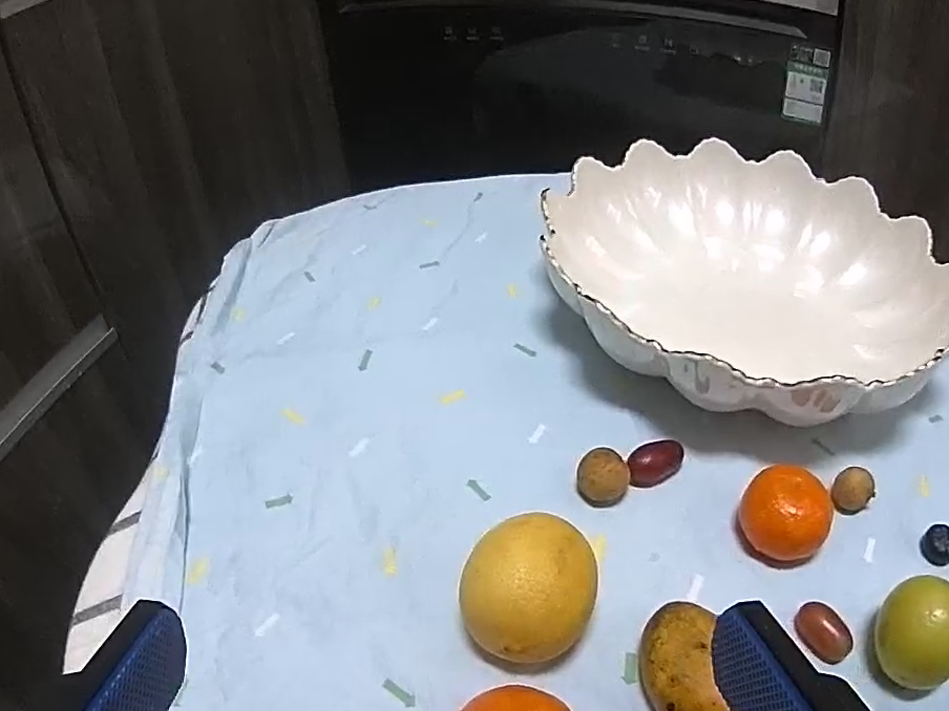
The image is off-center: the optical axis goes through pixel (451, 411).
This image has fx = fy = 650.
Where would the lemon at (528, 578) be in the camera's coordinate system (x right, y up, z backward)? Give x, y, z in centimeters. Answer: (2.9, -5.6, -22.6)
Estimate where the blueberry is relative to the camera in 3D, returning x, y, z in centimeters with axes x right, y up, z backward. Answer: (24.6, -6.1, -24.8)
